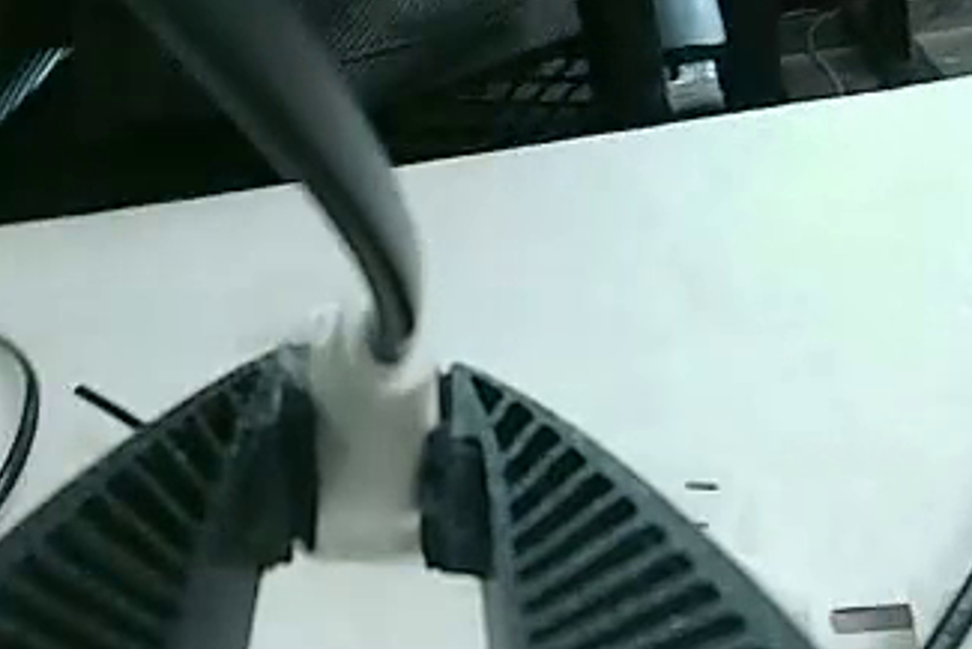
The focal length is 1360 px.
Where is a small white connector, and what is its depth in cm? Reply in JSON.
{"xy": [375, 408], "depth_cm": 12.5}
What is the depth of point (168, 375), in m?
0.402
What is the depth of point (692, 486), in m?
0.316
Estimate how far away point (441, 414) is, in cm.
12.8
